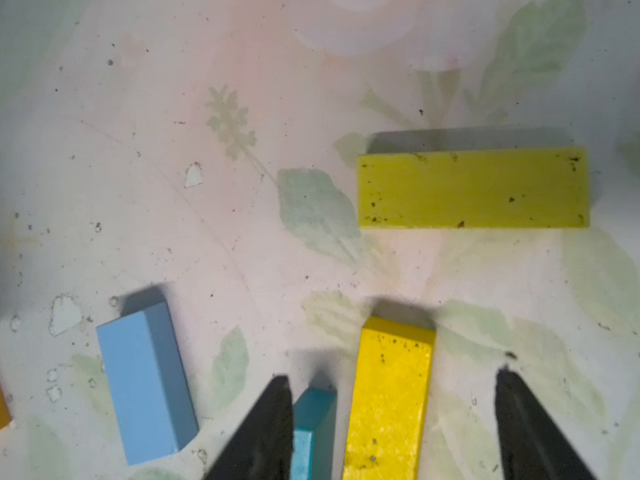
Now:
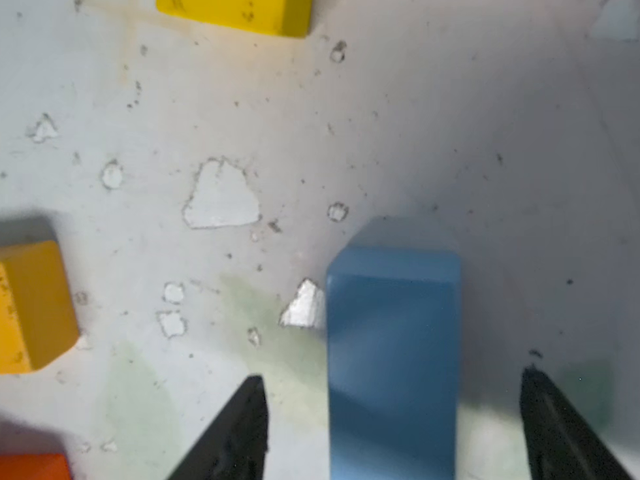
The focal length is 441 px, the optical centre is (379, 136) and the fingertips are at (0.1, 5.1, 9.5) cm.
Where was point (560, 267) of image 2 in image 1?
[206, 290]
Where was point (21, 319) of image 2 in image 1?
out of view
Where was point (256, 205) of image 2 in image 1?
[80, 312]
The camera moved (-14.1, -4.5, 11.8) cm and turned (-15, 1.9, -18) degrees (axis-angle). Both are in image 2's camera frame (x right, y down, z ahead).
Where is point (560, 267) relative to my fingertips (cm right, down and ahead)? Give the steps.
In image 1: (206, 290)
Lens distortion: small
Without the rotation = (206, 290) rotated by (15, -1.9, 18) degrees = (175, 111)
Disparity in x = 175 - 560 = -385 px
Pixels from centre = 175 - 379 = -204 px
Depth = (focal length * move right - pixels from centre * move ahead) / disparity = (441 * (-14.1) - (-204) * 11.8) / (-385) = (-6218.1 - (-2407.2)) / (-385) = -3810.9 / (-385) = 9.9 cm
Right of the camera ~ 4.1 cm
Down from the camera ~ 2.7 cm
Offset = (right, down, depth) - fingertips = (4.1, 2.7, 9.9) - (0.1, 5.1, 9.5) = (4.0, -2.4, 0.4) cm
Between the fingers? no
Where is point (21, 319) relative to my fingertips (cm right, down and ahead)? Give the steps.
In image 1: out of view, so can't triangulate
Depth by eye ~ 11.5 cm
Right of the camera ~ -9.4 cm
Down from the camera ~ 4.5 cm
Offset = (right, down, depth) - fingertips = (-9.4, 4.5, 11.5) - (0.1, 5.1, 9.5) = (-9.5, -0.6, 2.0) cm
Between the fingers? no
